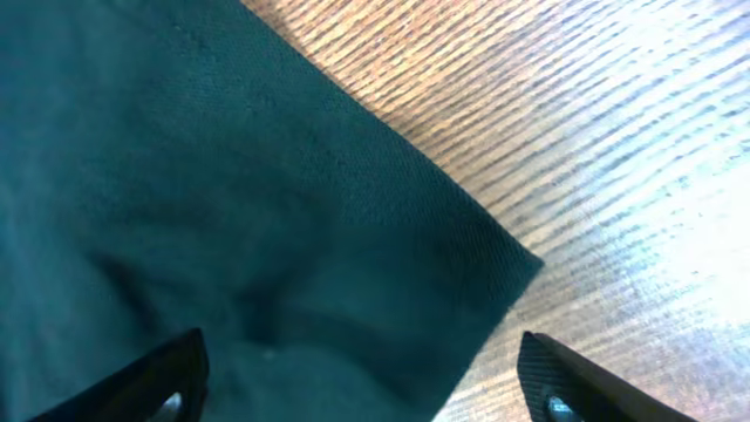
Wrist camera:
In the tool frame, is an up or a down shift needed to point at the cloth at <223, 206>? Up.
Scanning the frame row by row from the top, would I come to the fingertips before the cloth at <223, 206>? No.
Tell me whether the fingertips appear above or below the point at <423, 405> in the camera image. Above.
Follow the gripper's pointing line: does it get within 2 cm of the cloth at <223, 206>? no
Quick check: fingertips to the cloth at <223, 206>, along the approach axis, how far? Approximately 26 mm.
